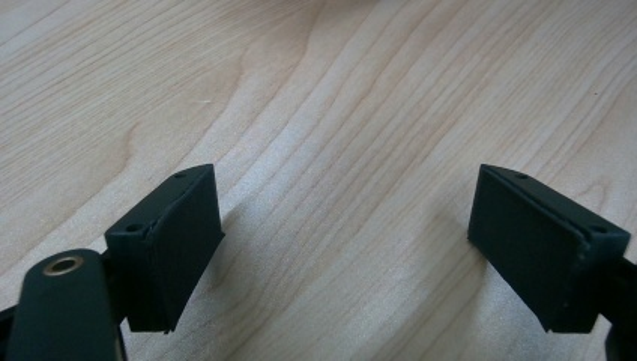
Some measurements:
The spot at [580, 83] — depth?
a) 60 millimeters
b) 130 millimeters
b
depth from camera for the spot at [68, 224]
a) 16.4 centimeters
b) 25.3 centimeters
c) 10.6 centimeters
c
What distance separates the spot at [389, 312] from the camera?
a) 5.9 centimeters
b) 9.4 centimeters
b
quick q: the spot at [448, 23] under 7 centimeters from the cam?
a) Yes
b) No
b
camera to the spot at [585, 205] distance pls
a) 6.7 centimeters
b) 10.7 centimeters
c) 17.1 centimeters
b
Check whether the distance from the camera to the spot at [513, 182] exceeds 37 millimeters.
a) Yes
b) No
a
